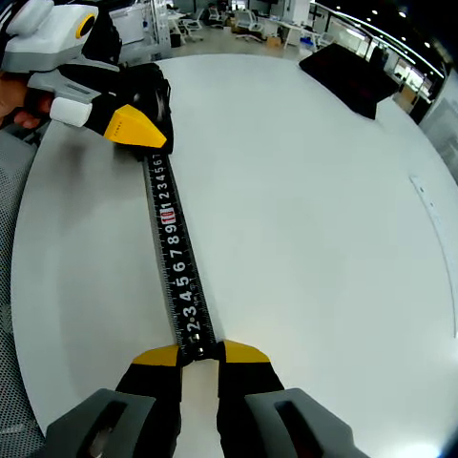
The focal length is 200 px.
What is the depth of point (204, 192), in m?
0.172
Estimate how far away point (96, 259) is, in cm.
15.3
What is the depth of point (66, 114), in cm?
10.9
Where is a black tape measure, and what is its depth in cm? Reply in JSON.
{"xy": [189, 312], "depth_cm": 11.4}
